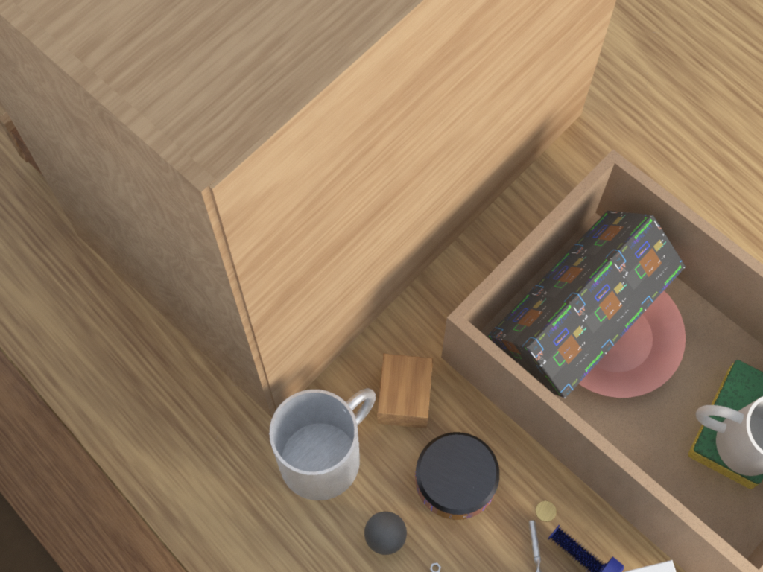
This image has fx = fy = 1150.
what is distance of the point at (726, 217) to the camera Around 130.8 cm.
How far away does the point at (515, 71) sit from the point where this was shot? The depth is 105.8 cm.
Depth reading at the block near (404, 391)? Close to 118.4 cm.
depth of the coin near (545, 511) Estimated at 117.6 cm.
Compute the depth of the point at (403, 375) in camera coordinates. 119.1 cm from the camera.
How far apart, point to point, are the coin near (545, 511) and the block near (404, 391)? About 18.9 cm apart.
